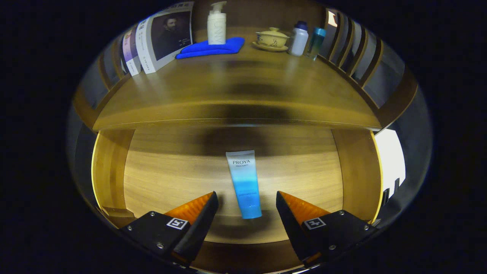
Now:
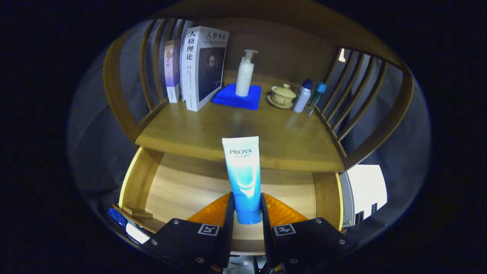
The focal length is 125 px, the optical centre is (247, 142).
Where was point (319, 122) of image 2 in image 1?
[328, 68]
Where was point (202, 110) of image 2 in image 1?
[164, 69]
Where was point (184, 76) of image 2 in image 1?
[137, 43]
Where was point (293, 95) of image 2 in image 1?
[286, 36]
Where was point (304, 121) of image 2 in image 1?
[309, 65]
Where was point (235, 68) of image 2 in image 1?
[205, 24]
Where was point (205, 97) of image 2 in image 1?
[166, 55]
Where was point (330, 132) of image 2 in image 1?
[347, 78]
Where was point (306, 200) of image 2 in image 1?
[329, 178]
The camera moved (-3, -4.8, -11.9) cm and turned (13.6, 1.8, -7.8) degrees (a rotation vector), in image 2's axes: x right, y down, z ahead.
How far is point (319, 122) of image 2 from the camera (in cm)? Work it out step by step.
Same point in image 1: (328, 68)
Lens distortion: too large to triangulate
Depth by eye ≈ 37.6 cm
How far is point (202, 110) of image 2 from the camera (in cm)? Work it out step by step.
Same point in image 1: (164, 69)
Lens distortion: too large to triangulate
Depth by eye ≈ 31.5 cm
